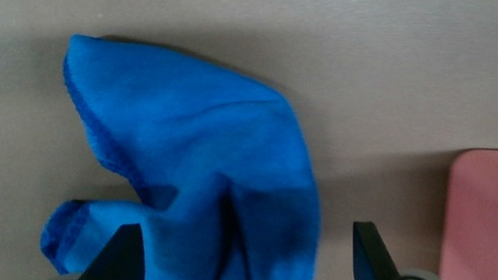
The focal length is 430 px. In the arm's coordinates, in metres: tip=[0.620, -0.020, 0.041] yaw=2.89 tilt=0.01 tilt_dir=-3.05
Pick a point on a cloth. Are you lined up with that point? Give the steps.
Cloth: pixel (197, 180)
Going straight down, the gripper lands at: (249, 224)
Offset right in the picture ≈ -0.021 m
Offset up in the picture ≈ 0.020 m
Picture right, in the arm's axes = (cos(yaw), sin(yaw)) = (cos(2.89), sin(2.89)) = (-0.969, 0.249)
Picture up, in the arm's axes = (-sin(yaw), cos(yaw)) = (-0.249, -0.969)
Move = offset right * picture right + offset up * picture up = -0.021 * (-0.969, 0.249) + 0.020 * (-0.249, -0.969) = (0.015, -0.025) m
New position = tip + move = (0.620, -0.020) + (0.015, -0.025) = (0.635, -0.045) m
Length of the move = sqrt(0.015^2 + (-0.025)^2) = 0.029 m
Lined up (within 0.02 m)? 0.029 >= 0.02, so no
